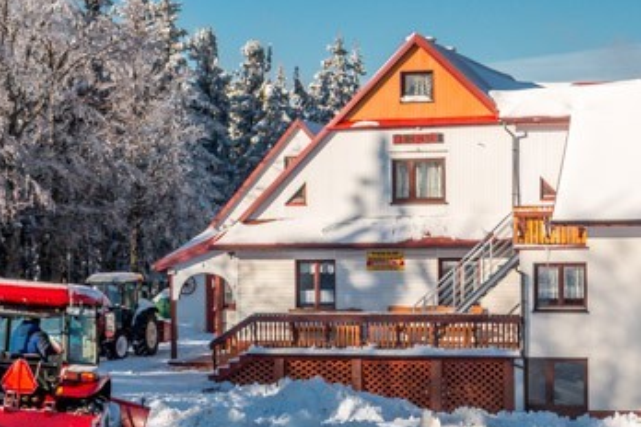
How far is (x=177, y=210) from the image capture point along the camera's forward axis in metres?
63.5

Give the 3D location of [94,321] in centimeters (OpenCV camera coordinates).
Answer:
(-265, 126, 1554)

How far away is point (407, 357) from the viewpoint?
33508mm

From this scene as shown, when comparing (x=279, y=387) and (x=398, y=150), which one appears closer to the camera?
(x=279, y=387)

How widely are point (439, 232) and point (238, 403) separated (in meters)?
13.0

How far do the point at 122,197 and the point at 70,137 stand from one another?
5.53 meters

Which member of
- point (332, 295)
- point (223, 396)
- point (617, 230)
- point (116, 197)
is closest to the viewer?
point (223, 396)

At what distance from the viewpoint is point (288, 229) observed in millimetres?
39147

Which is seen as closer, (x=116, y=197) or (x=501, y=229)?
(x=501, y=229)

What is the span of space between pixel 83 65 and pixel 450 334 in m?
23.5

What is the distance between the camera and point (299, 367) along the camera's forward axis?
34.1m

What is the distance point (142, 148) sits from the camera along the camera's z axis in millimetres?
60387

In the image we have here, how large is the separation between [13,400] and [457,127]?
84.2 ft

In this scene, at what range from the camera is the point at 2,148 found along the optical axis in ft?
161

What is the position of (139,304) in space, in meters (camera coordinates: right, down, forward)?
(-5.98, 3.00, 43.61)

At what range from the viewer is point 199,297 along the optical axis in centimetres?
5958

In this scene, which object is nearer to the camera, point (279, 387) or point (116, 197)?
point (279, 387)

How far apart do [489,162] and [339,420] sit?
49.1ft

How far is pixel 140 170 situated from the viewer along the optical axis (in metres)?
61.2

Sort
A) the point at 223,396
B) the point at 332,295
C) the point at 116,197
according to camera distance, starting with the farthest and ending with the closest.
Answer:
the point at 116,197 > the point at 332,295 > the point at 223,396

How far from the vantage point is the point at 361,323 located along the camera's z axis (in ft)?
112

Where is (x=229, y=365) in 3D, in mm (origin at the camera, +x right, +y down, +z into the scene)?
(-2364, 3939, 34320)

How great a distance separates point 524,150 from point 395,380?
8.69m
